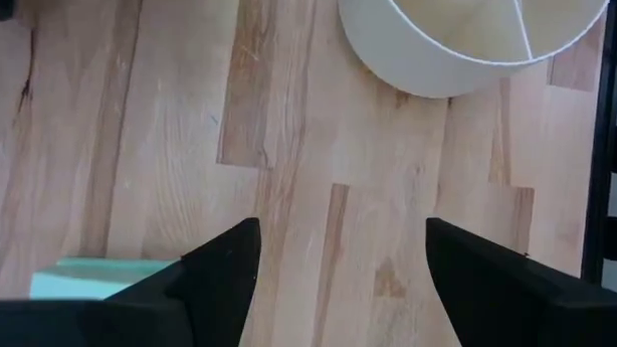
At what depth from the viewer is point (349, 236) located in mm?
254

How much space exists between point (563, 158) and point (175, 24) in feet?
1.10

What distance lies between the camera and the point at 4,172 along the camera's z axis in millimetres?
231

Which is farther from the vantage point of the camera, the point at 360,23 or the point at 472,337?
the point at 360,23

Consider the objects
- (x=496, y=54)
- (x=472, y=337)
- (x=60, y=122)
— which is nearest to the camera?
(x=472, y=337)

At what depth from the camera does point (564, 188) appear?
27.1 centimetres

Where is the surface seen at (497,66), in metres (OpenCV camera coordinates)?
(0.096, -0.054, 0.163)

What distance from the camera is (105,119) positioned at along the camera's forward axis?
0.784 ft

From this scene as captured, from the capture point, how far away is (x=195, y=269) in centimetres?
7.0

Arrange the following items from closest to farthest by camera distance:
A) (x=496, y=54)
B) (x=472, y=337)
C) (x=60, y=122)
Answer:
(x=472, y=337) → (x=496, y=54) → (x=60, y=122)

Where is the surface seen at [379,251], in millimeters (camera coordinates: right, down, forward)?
(56, 62, 256)

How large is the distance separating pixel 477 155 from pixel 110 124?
288mm

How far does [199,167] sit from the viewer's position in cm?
24.5

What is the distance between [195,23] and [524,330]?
269mm

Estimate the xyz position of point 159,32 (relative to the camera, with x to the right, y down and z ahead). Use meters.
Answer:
(-0.112, -0.105, 0.246)

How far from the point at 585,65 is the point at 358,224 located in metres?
0.24

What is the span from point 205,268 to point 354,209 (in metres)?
0.19

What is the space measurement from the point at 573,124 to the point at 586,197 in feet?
0.21

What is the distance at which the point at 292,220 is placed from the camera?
251 mm

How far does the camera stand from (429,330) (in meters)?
0.26

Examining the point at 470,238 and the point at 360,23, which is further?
the point at 360,23

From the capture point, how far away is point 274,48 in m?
0.26

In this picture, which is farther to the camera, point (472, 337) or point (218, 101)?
point (218, 101)
